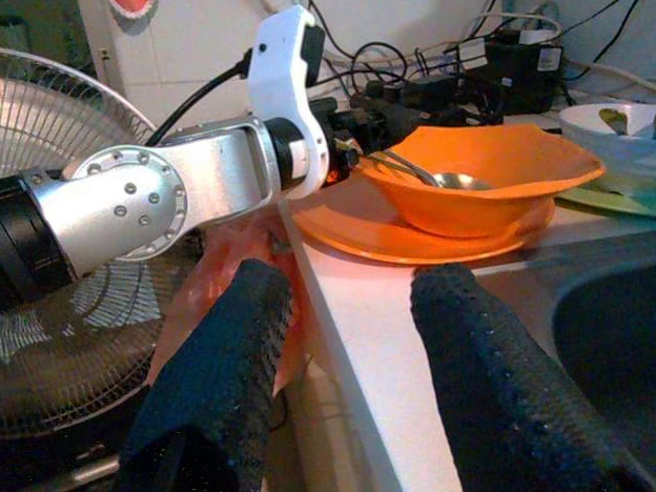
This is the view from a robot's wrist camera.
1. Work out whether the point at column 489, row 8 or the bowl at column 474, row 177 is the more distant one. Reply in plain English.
Of the point at column 489, row 8 and the bowl at column 474, row 177, the one with the larger depth is the point at column 489, row 8.
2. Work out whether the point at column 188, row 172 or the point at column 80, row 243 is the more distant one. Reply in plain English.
Of the point at column 188, row 172 and the point at column 80, row 243, the one with the larger depth is the point at column 188, row 172.
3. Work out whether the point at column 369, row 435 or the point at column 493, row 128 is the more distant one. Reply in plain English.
Of the point at column 369, row 435 and the point at column 493, row 128, the one with the larger depth is the point at column 493, row 128.
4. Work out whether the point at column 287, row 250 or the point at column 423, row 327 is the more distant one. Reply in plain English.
Of the point at column 287, row 250 and the point at column 423, row 327, the one with the larger depth is the point at column 287, row 250.
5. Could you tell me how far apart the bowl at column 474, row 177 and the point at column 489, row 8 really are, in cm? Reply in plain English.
distance from the bowl at column 474, row 177 to the point at column 489, row 8 is roughly 66.2 centimeters
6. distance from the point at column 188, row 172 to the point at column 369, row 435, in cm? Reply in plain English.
The Euclidean distance from the point at column 188, row 172 to the point at column 369, row 435 measures 16.5 centimeters.
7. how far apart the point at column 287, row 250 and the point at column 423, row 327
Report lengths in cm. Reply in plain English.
The actual distance between the point at column 287, row 250 and the point at column 423, row 327 is close to 43.6 centimeters.
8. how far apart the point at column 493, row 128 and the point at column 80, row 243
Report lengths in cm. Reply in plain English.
The direct distance between the point at column 493, row 128 and the point at column 80, row 243 works out to 35.9 centimeters.
